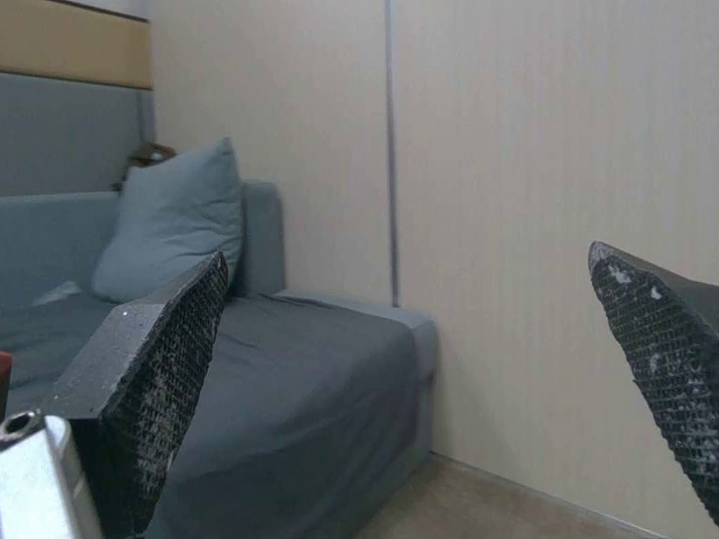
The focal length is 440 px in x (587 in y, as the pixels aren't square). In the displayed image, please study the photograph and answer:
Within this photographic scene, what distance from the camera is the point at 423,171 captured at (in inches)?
39.71

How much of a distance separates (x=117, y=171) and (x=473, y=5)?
1.473m

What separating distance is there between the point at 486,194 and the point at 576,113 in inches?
8.18

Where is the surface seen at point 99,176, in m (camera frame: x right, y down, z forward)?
(-0.996, -0.268, 1.686)

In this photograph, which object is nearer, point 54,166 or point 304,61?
point 304,61

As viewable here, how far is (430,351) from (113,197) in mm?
1129

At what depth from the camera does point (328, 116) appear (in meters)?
1.147

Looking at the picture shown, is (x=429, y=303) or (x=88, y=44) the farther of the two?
(x=88, y=44)

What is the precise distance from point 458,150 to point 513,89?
14.8cm

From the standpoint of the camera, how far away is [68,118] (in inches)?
62.75

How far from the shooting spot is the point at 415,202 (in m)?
1.033

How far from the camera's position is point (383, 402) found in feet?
2.924

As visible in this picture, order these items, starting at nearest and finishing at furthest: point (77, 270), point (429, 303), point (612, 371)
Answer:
point (612, 371), point (429, 303), point (77, 270)

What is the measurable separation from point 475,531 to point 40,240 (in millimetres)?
1462

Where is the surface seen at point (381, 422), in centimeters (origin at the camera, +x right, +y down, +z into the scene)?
(4.5, 23.3, 89.1)

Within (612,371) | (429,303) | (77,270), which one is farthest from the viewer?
(77,270)

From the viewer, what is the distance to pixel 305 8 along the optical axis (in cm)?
109.8

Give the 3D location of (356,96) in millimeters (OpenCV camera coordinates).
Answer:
(-8, -324, 1090)

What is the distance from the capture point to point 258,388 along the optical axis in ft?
2.344

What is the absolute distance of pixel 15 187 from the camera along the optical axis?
150.0 cm

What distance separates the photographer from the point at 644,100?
72.7cm

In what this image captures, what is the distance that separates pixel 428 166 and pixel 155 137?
3.914ft
